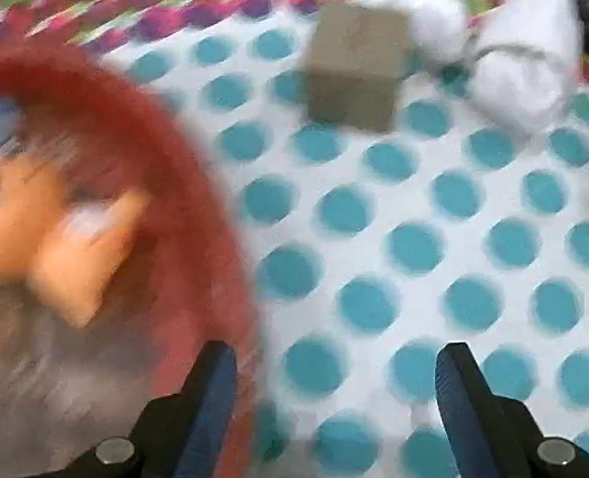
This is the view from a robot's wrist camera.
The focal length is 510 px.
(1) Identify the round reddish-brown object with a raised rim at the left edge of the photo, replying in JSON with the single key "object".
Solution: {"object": "a round reddish-brown tub or bowl"}
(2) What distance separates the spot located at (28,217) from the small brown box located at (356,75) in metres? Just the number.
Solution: 0.140
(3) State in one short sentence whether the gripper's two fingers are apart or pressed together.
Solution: The gripper's two fingers are apart.
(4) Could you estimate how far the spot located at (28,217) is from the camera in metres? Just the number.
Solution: 0.162
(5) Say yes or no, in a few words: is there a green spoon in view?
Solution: No, there's no green spoon.
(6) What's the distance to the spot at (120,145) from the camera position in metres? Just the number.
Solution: 0.236
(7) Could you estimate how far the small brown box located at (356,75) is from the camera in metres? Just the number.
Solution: 0.204
